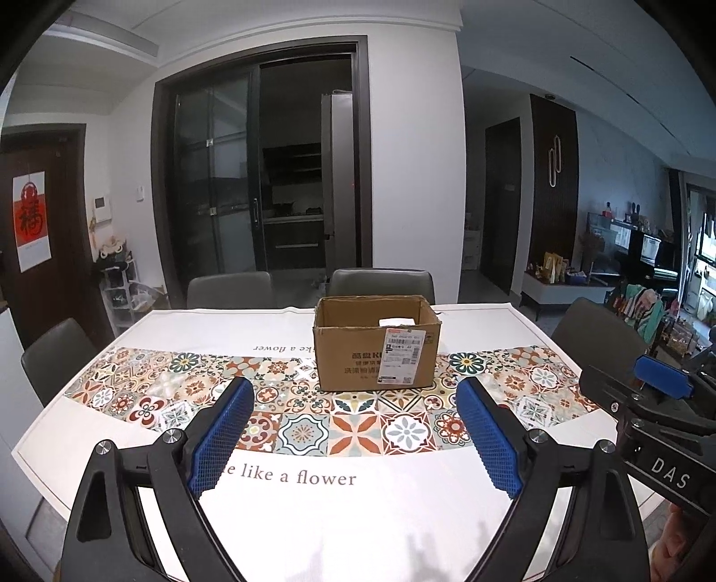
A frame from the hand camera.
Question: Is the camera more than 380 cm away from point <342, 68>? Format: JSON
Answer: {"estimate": false}

